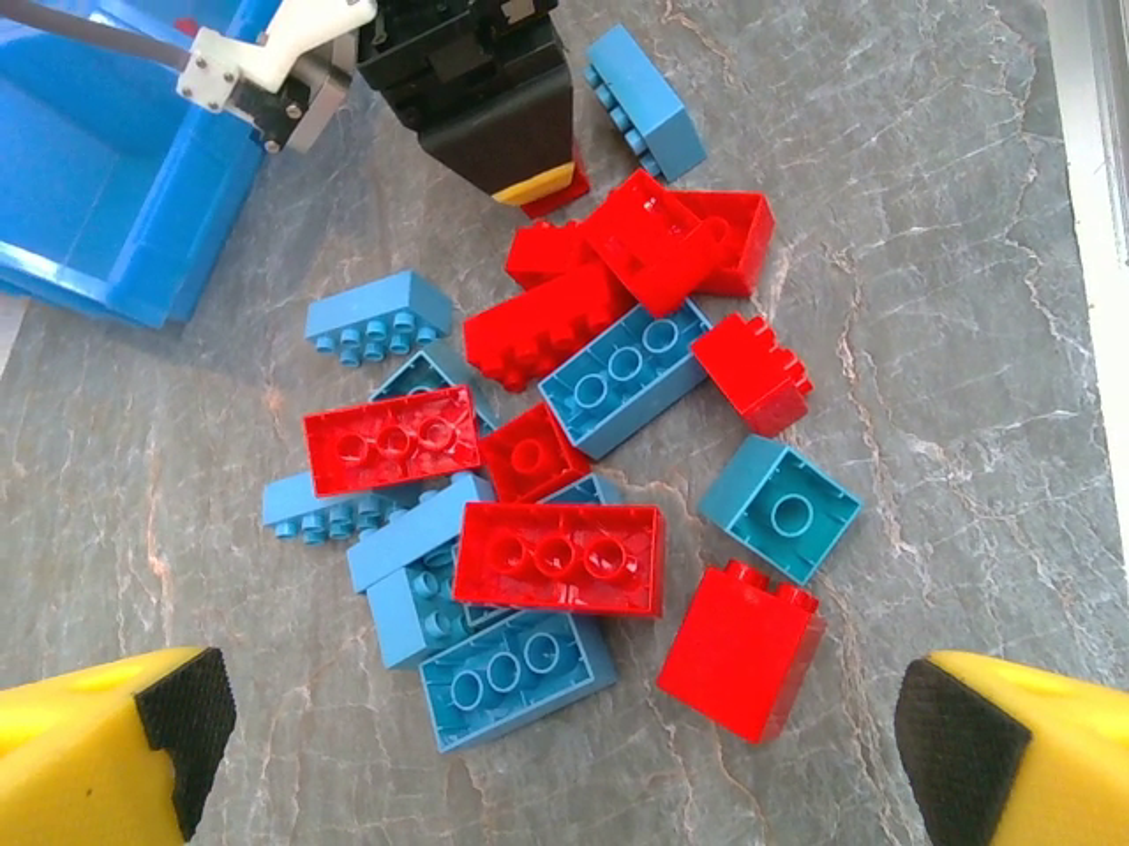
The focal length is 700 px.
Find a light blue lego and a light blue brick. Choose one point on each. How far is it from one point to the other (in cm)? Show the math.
Light blue lego: pixel (770, 501), depth ≈ 20.9 cm
Light blue brick: pixel (397, 312), depth ≈ 30.6 cm
Offset in the image plane ≈ 15.3 cm
Depth offset = 30.6 − 20.9 = 9.7 cm
Distance = √(offset in the image plane² + depth offset²) = √(15.3² + 9.7²) = 18.1 cm
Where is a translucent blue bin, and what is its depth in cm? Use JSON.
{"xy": [127, 180], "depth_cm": 54.4}
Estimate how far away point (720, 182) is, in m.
0.281
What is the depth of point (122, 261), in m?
0.391
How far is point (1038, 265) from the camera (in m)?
0.216
